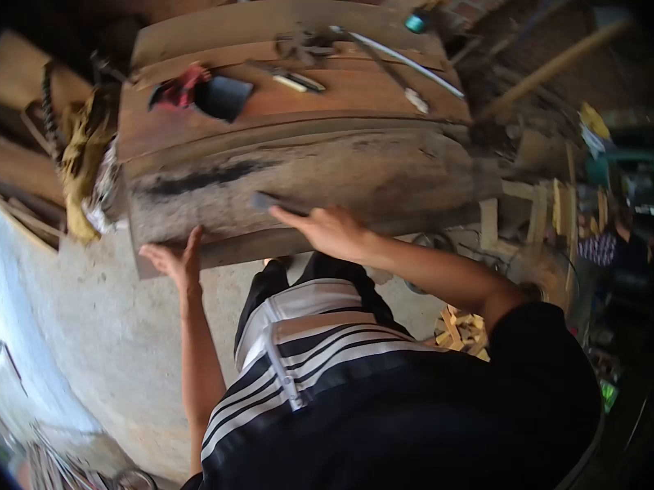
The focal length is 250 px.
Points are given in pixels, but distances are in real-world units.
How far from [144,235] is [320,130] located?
1.355 ft

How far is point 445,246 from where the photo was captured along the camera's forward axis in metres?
1.418

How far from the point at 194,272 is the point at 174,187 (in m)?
0.172

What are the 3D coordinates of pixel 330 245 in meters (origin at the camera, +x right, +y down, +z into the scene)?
(0.005, 0.000, 0.364)

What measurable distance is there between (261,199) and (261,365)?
31.9 centimetres

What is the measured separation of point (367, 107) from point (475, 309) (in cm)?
44.8

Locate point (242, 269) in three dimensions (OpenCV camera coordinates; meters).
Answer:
(-0.419, 0.124, 1.200)

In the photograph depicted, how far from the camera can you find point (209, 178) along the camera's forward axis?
0.423m

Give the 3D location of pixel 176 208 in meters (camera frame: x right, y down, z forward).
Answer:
(-0.285, -0.071, 0.414)

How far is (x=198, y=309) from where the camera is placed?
368 mm

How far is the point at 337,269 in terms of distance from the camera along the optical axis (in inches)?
19.74

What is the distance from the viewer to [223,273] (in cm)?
117.7

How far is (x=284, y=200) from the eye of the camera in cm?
45.4

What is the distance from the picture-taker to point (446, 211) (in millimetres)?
563

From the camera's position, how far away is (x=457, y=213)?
57.8cm

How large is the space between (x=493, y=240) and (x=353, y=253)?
145.1cm

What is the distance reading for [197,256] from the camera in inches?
15.89
